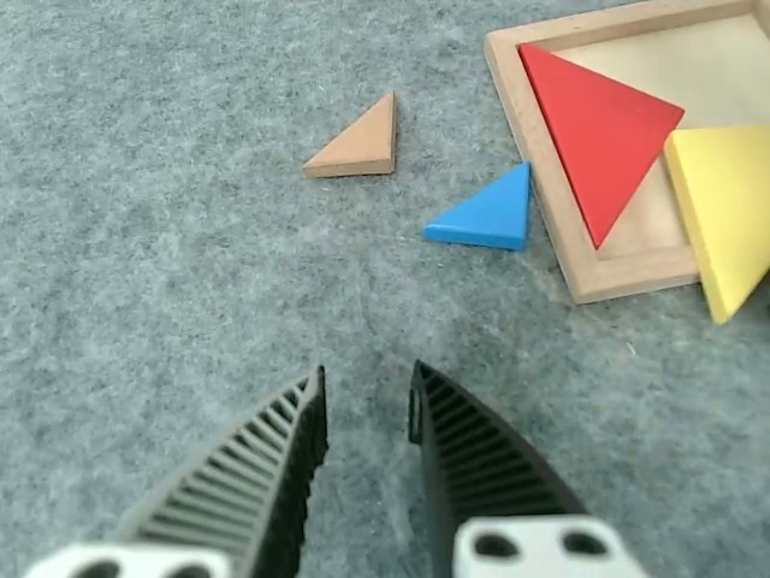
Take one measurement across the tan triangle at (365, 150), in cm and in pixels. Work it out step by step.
Physical size ≈ 2.3 cm
Edges: (346, 129), (385, 173)
Size in the image = √((385 - 346)² + (173 - 129)²) = 59 px
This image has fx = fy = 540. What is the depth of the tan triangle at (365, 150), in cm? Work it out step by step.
Depth = focal length · physical size / size in the image = 540 · 2.3 / 59 = 21.1 cm
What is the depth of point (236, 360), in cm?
18.1
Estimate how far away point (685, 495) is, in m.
0.153
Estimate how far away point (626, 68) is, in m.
0.219
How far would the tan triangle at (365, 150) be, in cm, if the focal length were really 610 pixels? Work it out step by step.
Depth = focal length · physical size / size in the image = 610 · 2.3 / 59 = 23.8 cm
